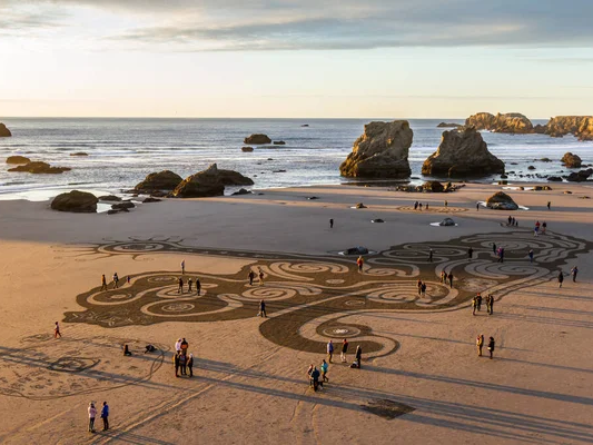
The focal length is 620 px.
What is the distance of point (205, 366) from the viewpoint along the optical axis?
3074 centimetres

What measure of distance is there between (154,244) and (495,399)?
1599 inches

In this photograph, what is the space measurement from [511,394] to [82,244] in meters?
45.0

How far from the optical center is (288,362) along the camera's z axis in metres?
31.3

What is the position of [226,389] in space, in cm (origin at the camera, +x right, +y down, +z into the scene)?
(-317, 758, 2814)

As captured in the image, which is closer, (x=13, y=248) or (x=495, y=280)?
(x=495, y=280)

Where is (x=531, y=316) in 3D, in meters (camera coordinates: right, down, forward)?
(14.48, 5.80, 38.47)

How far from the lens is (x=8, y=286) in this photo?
4490 centimetres

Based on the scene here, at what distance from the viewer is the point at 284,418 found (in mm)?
25466

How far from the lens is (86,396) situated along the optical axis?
2722 centimetres

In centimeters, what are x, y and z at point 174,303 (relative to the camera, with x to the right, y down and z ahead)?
(-809, 533, 4104)

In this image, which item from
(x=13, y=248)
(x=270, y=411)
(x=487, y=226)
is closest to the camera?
(x=270, y=411)

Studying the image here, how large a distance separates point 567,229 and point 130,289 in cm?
4867

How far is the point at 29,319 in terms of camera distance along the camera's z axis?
3749cm

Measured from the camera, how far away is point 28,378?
2897 centimetres

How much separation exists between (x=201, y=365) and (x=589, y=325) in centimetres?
2272

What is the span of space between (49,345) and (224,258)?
22.4 m

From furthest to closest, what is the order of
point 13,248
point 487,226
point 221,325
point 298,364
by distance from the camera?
1. point 487,226
2. point 13,248
3. point 221,325
4. point 298,364

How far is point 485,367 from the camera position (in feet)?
100

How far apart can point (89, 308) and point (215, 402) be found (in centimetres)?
1631

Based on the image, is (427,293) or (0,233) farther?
(0,233)

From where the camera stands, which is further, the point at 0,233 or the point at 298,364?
the point at 0,233

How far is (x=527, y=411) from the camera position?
26.0m
